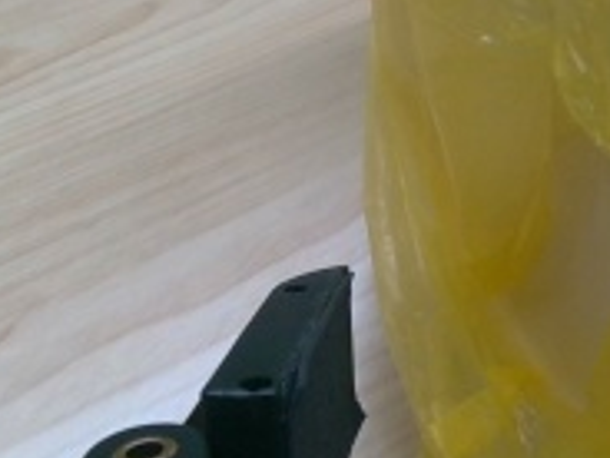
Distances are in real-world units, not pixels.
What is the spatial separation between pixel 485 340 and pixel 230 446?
3.02 inches

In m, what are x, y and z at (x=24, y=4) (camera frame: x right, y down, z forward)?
(-0.088, -0.071, 0.260)

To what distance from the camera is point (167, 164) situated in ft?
0.711

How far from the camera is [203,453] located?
7.0 centimetres

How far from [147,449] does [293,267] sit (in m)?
0.123

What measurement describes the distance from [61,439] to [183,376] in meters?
0.028

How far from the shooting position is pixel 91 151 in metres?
0.221

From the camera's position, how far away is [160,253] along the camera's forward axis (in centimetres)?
19.8

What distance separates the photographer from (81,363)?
17.8 cm

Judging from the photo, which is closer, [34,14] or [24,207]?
[24,207]

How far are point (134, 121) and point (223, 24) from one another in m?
0.052

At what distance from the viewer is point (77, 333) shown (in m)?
0.184

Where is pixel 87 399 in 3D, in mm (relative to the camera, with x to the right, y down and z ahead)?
(-48, 39, 173)

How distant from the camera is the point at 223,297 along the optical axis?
18.9 centimetres

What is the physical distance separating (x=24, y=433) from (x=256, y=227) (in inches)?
2.91

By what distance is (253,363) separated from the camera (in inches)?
3.10

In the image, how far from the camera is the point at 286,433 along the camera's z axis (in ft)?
0.239

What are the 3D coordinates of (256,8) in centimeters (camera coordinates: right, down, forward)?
(-1.5, -7.5, 26.1)

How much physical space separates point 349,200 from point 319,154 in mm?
20
